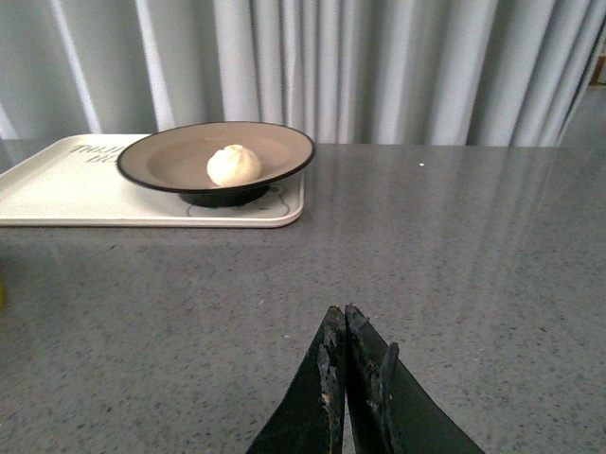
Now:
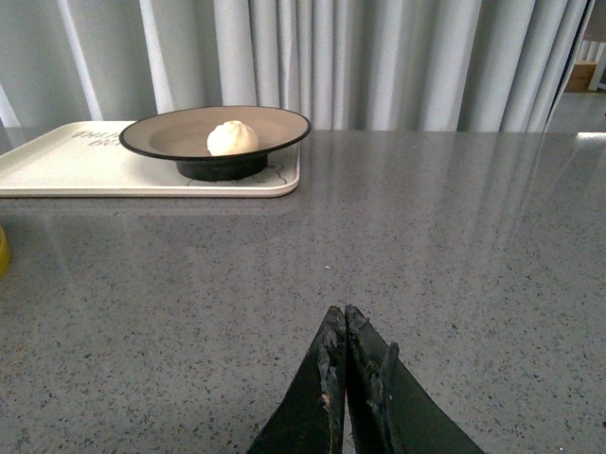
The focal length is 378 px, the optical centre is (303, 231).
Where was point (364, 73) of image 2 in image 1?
[370, 86]
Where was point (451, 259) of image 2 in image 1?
[461, 306]
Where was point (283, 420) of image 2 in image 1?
on the gripper
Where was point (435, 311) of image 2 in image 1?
[444, 372]
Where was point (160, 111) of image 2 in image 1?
[160, 124]
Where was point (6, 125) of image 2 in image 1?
[3, 137]
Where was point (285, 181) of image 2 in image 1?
[288, 208]
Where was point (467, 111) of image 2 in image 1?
[476, 124]
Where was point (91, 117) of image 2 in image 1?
[89, 129]
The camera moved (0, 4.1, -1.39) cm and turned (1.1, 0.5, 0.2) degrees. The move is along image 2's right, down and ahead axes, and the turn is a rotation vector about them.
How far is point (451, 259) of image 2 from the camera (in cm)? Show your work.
In image 1: (461, 306)
Lens distortion: small
Corrected for the turn = (461, 306) rotated by (-1.1, -0.5, -0.2) degrees = (458, 313)
Parallax in y = 313 - 259 = 54 px
Pixels from centre = 313 - 231 = 82 px
Depth = (focal length * move down - pixels from centre * move ahead) / parallax = (378 * 4.1 - 82 * (-1.39)) / 54 = (1549.8 - (-113.98)) / 54 = 1663.78 / 54 = 30.8 cm
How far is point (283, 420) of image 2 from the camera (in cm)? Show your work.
In image 1: it moves with the camera, so can't triangulate
Estimated depth ≈ 6.2 cm
